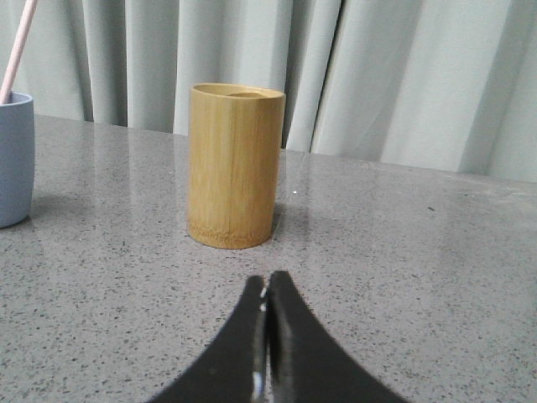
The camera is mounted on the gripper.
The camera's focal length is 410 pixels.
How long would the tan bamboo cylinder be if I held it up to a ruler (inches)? 5.9 inches
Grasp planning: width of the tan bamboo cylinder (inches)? 2.9 inches
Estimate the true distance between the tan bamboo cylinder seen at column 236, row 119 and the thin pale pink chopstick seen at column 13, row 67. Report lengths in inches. 8.4 inches
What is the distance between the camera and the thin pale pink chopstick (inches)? 14.4 inches
